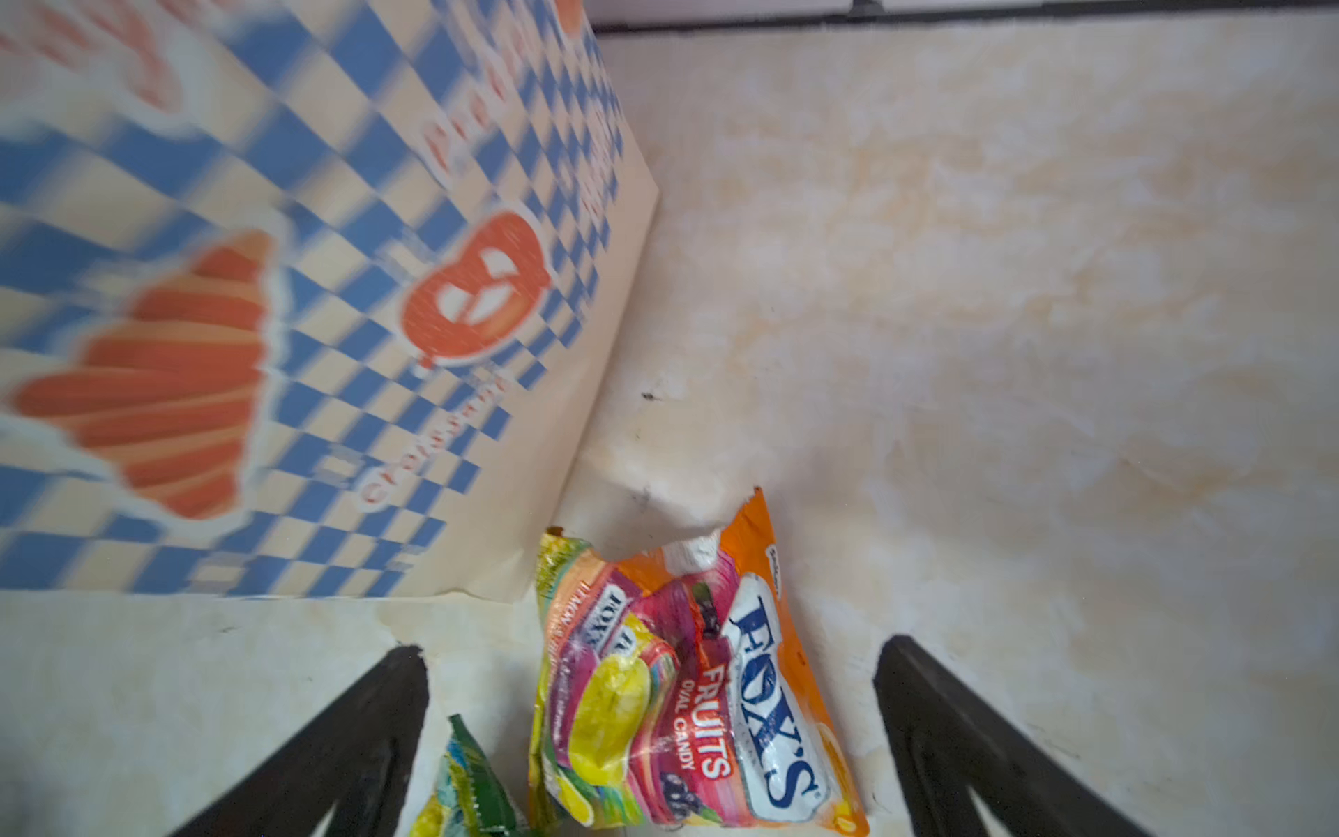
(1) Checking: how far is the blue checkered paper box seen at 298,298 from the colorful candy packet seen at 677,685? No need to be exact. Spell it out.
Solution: Nineteen centimetres.
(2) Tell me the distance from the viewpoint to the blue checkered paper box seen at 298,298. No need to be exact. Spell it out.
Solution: Eleven centimetres.
